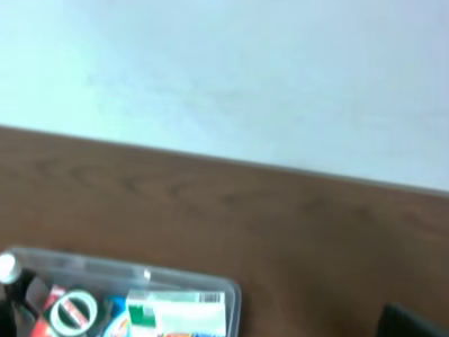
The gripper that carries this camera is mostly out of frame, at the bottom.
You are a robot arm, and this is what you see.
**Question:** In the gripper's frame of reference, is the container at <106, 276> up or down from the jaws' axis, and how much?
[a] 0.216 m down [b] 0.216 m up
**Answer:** a

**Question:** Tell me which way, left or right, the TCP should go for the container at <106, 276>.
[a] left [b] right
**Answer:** a

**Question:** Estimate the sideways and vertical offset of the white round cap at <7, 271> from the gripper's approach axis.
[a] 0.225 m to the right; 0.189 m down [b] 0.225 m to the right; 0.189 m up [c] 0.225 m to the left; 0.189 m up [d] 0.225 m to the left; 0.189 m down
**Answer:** d

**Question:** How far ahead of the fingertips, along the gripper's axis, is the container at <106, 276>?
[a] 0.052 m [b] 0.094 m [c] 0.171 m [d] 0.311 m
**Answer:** d

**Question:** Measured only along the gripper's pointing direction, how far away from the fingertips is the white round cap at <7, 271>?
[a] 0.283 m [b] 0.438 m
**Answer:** a

